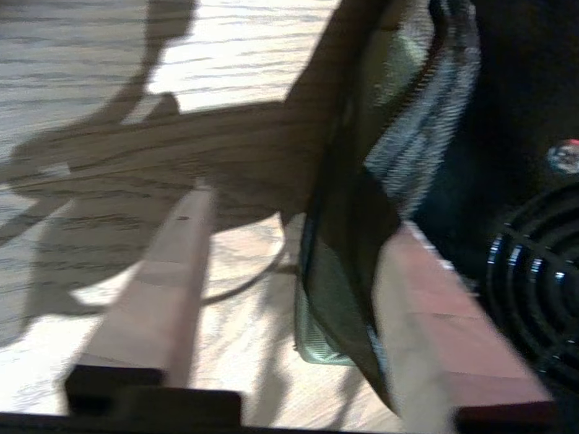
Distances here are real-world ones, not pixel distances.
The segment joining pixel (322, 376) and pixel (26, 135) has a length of 267 millimetres.
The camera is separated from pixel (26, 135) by 117 millimetres.
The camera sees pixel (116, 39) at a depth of 117 millimetres.
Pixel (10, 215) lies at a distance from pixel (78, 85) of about 50 millimetres.
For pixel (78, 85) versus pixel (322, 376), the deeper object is pixel (322, 376).
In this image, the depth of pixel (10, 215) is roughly 126 millimetres.
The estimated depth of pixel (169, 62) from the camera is 129 millimetres.
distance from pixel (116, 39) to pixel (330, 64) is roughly 83 millimetres
